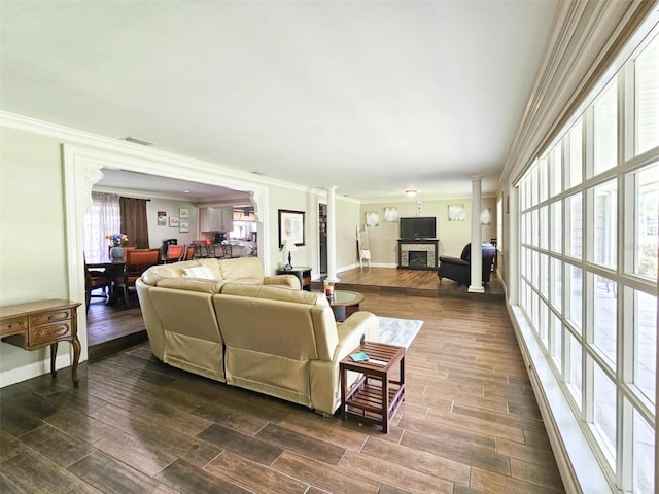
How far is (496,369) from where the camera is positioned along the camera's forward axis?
2.97 m

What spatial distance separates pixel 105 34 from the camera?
162 cm

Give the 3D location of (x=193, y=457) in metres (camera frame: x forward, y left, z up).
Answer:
(1.84, 0.79, -1.23)

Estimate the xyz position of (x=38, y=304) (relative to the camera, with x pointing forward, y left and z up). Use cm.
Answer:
(275, 254, -50)

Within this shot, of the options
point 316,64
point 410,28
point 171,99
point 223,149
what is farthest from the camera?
point 223,149

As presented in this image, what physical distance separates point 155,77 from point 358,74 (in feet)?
4.37

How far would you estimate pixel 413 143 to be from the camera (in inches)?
146

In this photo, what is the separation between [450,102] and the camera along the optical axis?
254 centimetres

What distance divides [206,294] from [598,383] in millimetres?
2488

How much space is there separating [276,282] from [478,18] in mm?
3921

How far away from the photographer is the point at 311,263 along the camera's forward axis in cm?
762

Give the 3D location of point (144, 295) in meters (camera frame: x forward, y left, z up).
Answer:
(2.96, 1.73, -0.46)

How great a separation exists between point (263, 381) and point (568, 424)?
1.98 m

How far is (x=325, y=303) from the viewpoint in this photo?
83.5 inches

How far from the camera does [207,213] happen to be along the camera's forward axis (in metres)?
9.95

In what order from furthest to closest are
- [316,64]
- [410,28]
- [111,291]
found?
[111,291] → [316,64] → [410,28]

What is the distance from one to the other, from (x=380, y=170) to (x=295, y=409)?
4.05 m

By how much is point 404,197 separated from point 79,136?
26.5 feet

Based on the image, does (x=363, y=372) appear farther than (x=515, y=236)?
No

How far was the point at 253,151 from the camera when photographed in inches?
157

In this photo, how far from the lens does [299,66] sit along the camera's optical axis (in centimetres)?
195

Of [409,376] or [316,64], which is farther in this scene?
[409,376]

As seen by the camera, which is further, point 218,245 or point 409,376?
point 218,245
